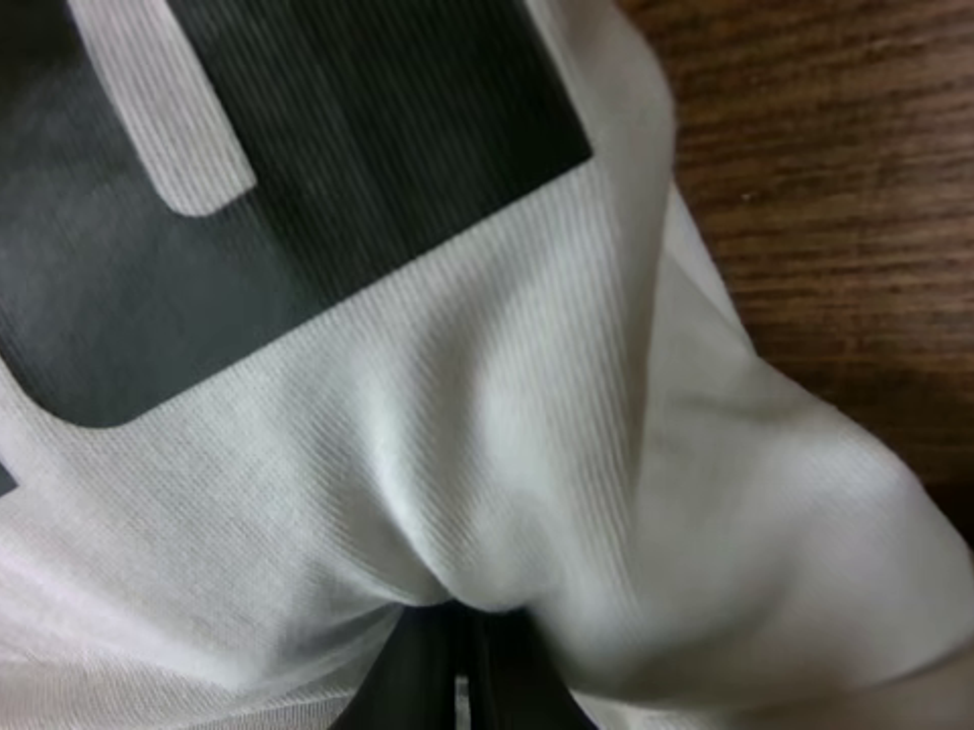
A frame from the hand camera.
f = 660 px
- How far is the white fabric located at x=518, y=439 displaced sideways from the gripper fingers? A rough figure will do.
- 5 millimeters right
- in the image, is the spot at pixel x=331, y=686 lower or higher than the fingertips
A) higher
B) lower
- B
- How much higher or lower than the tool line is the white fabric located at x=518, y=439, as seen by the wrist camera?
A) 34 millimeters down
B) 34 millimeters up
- B
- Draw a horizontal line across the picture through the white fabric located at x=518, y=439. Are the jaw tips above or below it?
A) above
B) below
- B
